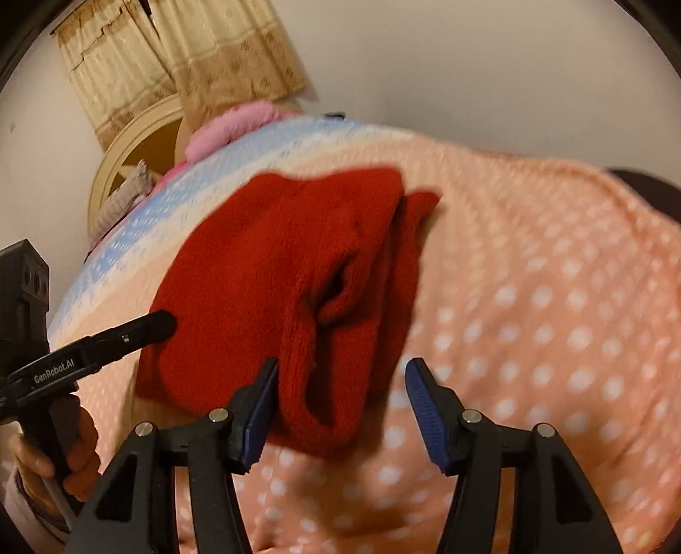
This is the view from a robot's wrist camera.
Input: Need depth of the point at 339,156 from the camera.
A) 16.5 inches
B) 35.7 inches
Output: A
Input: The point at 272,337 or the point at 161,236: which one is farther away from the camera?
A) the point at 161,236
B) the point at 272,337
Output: A
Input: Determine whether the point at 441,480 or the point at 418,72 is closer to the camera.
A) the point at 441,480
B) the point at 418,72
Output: A
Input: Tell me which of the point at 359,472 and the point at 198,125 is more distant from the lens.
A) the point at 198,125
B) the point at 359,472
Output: A
